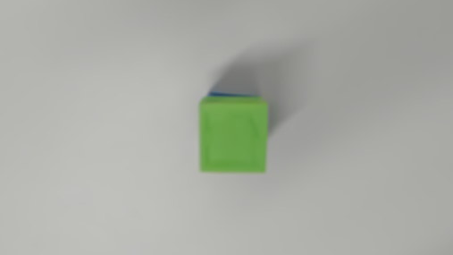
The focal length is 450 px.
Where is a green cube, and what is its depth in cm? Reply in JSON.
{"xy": [232, 120], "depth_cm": 35.4}
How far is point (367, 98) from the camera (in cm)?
44.8
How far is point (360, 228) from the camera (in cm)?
48.8
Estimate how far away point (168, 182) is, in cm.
47.6
